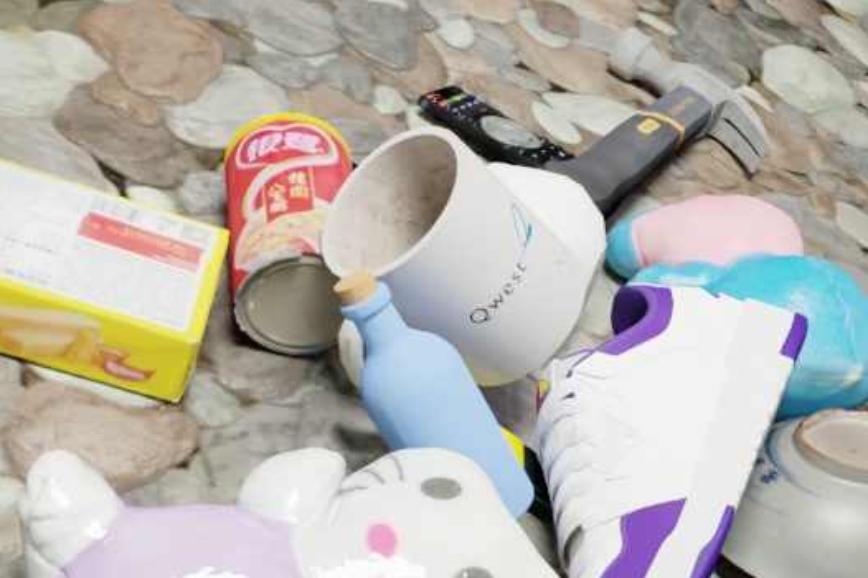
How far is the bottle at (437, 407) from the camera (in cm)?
67.3
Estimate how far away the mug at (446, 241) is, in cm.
71.5
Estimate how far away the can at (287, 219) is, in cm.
76.8
